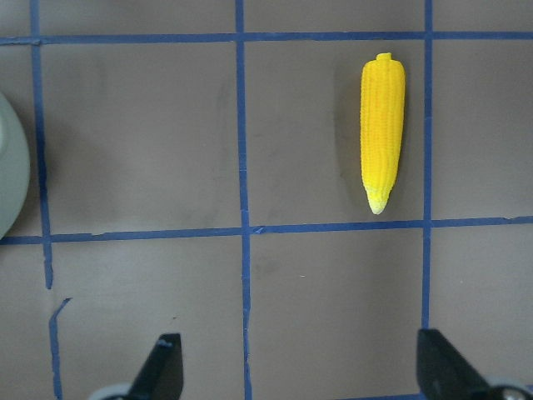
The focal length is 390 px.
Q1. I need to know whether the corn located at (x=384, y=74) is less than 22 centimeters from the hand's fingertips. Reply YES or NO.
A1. NO

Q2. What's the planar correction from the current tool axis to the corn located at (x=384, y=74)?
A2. right: 11.6 centimeters / up: 17.1 centimeters

